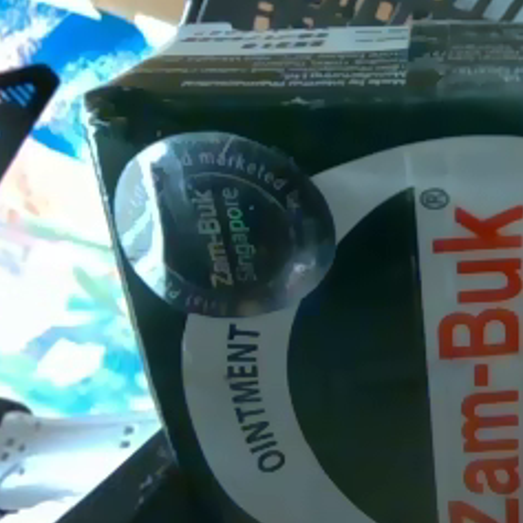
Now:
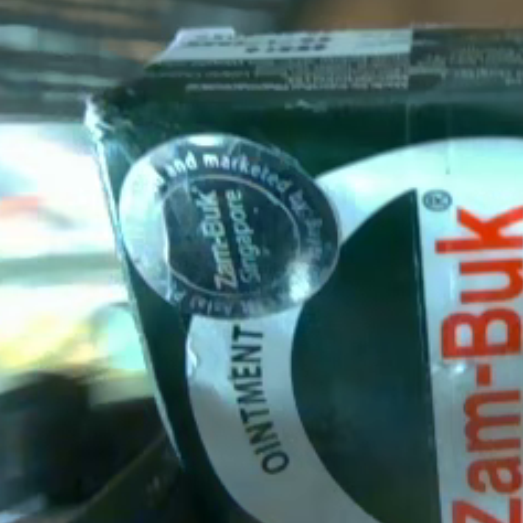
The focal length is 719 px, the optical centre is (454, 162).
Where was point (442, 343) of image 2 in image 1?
moved
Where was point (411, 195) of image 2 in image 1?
moved
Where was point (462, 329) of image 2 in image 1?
moved
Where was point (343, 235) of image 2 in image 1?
moved
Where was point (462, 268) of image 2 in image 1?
moved
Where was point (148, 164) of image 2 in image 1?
moved
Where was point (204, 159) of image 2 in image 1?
moved
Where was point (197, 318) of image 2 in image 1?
moved
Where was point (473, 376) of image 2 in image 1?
moved
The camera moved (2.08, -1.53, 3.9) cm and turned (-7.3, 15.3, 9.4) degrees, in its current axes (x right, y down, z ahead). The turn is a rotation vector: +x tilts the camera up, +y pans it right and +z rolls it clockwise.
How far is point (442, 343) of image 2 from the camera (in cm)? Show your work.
Same point in image 1: it moved, so can't triangulate
Depth by eye ≈ 7.0 cm
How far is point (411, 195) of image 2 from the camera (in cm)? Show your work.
Same point in image 1: it moved, so can't triangulate
Depth by eye ≈ 6.4 cm
